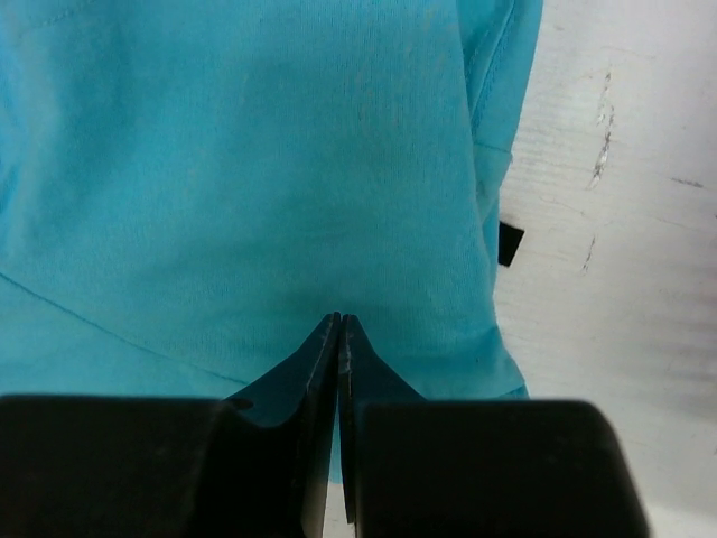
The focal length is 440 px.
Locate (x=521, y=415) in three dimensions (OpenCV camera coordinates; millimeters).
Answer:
(13, 11, 34)

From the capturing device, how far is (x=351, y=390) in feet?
0.279

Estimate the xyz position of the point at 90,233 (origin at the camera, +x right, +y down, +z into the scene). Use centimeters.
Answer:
(-9.0, -1.4, 14.6)

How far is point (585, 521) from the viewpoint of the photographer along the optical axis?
0.097 ft

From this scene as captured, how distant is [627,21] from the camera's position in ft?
0.434

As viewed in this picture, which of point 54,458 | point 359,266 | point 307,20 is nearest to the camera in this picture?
point 54,458

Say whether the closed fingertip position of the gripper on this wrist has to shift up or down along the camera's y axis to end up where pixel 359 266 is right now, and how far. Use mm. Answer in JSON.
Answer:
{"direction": "up", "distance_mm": 20}

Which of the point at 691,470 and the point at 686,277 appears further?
the point at 691,470

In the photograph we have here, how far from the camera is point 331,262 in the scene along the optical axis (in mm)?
150

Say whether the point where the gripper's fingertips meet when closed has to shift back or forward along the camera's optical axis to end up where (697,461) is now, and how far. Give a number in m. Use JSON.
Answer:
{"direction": "forward", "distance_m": 0.034}

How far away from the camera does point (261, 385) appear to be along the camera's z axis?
87 millimetres

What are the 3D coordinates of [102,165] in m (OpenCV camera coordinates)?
(-0.083, -0.036, 0.140)

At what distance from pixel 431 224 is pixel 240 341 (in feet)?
0.261

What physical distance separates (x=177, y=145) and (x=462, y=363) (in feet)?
0.401

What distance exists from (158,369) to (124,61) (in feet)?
0.347

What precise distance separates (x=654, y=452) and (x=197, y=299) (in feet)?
0.642

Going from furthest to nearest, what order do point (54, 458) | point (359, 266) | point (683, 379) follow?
point (683, 379) → point (359, 266) → point (54, 458)

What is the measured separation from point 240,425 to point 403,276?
4.55 inches

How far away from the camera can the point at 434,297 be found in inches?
5.93

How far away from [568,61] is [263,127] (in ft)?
0.321

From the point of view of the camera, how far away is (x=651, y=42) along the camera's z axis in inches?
5.27

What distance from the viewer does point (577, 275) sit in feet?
0.523

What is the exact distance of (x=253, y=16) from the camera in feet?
0.416

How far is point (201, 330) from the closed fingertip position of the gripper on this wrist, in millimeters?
52

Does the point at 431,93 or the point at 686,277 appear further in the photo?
the point at 686,277

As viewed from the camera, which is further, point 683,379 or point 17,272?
point 683,379

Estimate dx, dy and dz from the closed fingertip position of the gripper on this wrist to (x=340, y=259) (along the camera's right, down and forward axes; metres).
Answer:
(0.000, -0.022, 0.000)
